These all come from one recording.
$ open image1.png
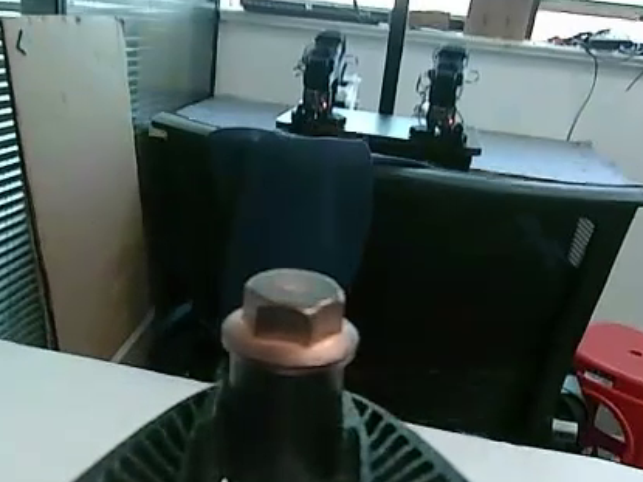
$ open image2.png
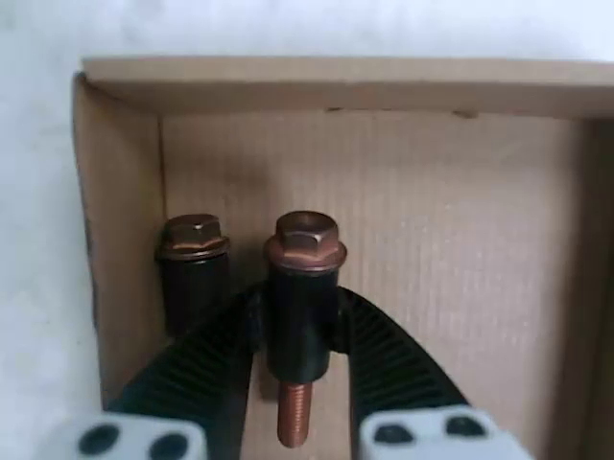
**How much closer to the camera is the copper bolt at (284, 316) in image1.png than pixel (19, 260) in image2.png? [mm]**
28 mm

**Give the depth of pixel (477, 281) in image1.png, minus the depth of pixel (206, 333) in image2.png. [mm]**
636 mm

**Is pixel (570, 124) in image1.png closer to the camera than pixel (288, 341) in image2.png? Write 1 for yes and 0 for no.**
0

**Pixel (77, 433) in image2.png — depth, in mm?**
73 mm

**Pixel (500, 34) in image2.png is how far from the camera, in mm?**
142 mm

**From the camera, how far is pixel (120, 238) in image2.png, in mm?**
111 mm

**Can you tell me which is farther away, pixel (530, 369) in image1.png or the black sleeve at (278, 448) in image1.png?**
pixel (530, 369) in image1.png

